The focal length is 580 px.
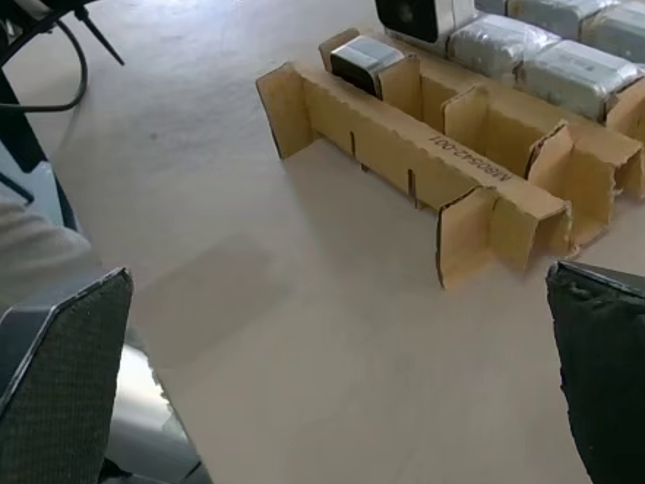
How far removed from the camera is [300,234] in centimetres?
29.1

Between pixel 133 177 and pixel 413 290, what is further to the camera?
pixel 133 177

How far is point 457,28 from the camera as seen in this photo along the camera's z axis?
299 mm

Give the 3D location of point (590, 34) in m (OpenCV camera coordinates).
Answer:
(0.133, -0.103, 0.294)

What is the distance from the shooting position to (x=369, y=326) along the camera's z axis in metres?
0.242

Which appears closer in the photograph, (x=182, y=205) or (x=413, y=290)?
(x=413, y=290)

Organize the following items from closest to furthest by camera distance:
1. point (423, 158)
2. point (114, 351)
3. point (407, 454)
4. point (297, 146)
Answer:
point (114, 351) → point (407, 454) → point (423, 158) → point (297, 146)

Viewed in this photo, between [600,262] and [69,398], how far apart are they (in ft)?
0.749

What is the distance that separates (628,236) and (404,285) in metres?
0.098

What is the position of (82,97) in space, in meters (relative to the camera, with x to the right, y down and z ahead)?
(-0.189, -0.114, 0.439)

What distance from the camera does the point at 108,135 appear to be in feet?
1.290

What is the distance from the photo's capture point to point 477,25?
0.980 feet

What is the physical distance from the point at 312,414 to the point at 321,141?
17.5 centimetres

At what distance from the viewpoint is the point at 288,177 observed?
0.325m

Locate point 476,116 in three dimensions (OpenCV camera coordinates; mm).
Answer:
(72, -60, 278)

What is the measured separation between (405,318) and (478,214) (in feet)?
0.169

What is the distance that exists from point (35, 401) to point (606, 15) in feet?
1.021

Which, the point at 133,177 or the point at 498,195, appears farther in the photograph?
the point at 133,177

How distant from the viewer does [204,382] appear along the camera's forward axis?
0.778ft

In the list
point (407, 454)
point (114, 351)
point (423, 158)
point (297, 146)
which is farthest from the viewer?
point (297, 146)

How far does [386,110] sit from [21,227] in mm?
749

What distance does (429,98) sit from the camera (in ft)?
0.998

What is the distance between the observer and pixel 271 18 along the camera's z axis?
468 mm
